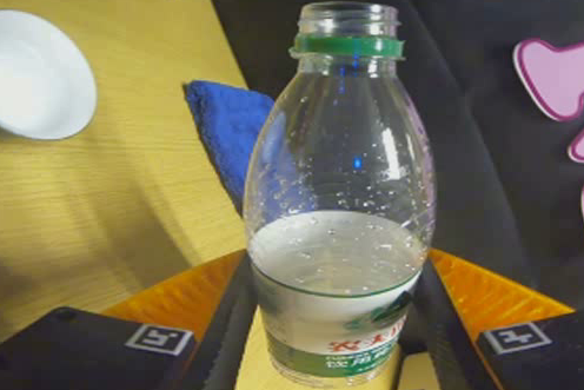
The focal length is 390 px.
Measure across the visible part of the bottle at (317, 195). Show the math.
Real span ≈ 5.8 cm
Edge pixels: (245, 195), (435, 195)
Apparent span = 435 - 245 = 190 px
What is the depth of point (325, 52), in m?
0.107
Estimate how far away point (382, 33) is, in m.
0.108
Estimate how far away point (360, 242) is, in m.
0.107
